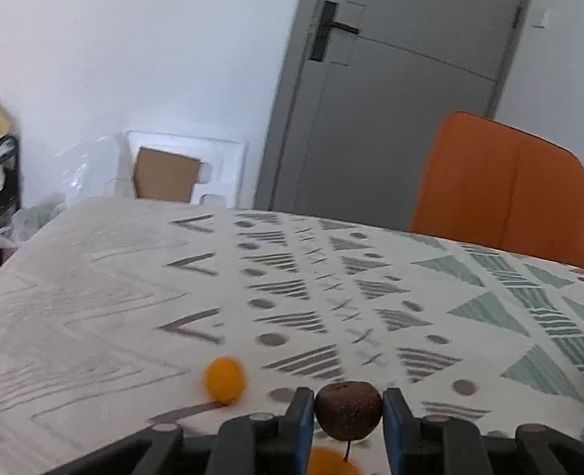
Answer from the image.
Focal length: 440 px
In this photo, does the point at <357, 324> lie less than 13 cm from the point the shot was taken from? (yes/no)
no
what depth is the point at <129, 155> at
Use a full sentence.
The point at <129, 155> appears at a camera distance of 155.8 cm.
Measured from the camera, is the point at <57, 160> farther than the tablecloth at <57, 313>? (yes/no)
yes
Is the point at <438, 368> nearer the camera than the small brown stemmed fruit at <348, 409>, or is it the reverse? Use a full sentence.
Looking at the point at <438, 368> and the small brown stemmed fruit at <348, 409>, the camera sits closer to the small brown stemmed fruit at <348, 409>.
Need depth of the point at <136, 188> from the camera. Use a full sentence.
The point at <136, 188> sits 159.7 cm from the camera.
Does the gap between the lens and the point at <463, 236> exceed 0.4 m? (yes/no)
yes
